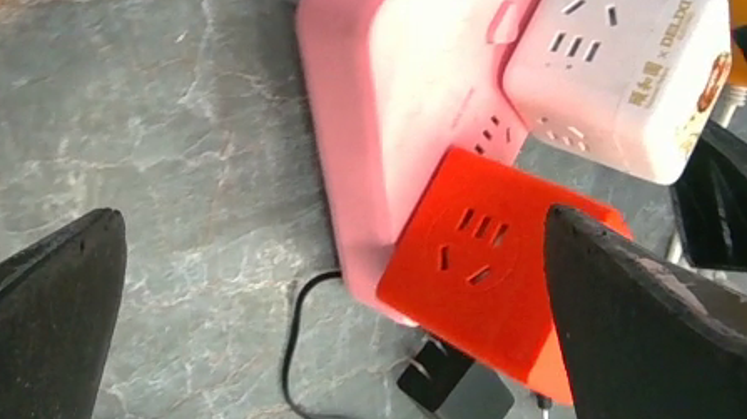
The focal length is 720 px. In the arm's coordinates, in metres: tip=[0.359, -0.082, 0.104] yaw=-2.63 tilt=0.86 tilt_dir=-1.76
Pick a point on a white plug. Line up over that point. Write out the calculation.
White plug: pixel (622, 57)
Going straight down, the gripper lands at: (147, 128)
Gap right in the picture ~ 0.128 m
Gap up in the picture ~ 0.018 m
Picture right, in the arm's axes = (cos(yaw), sin(yaw)) = (cos(-2.63), sin(-2.63)) = (-0.872, -0.490)
Picture up, in the arm's axes = (-sin(yaw), cos(yaw)) = (0.490, -0.872)
Move = gap right * picture right + gap up * picture up = 0.128 * (-0.872, -0.490) + 0.018 * (0.490, -0.872) = (-0.103, -0.078) m
New position = tip + move = (0.359, -0.082) + (-0.103, -0.078) = (0.256, -0.160) m
Distance to move = sqrt((-0.103)**2 + (-0.078)**2) = 0.129 m
Lined up already (within 0.02 m)? 0.129 >= 0.02, so no
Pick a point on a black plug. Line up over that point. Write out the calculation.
Black plug: pixel (460, 391)
Going straight down, the gripper lands at: (147, 128)
Gap right in the picture ~ 0.122 m
Gap up in the picture ~ -0.134 m
Picture right, in the arm's axes = (cos(yaw), sin(yaw)) = (cos(-2.63), sin(-2.63)) = (-0.872, -0.490)
Picture up, in the arm's axes = (-sin(yaw), cos(yaw)) = (0.490, -0.872)
Move = gap right * picture right + gap up * picture up = 0.122 * (-0.872, -0.490) + (-0.134) * (0.490, -0.872) = (-0.172, 0.057) m
New position = tip + move = (0.359, -0.082) + (-0.172, 0.057) = (0.187, -0.025) m
Distance to move = sqrt((-0.172)**2 + 0.057**2) = 0.181 m
Lined up already (within 0.02 m)? 0.181 >= 0.02, so no
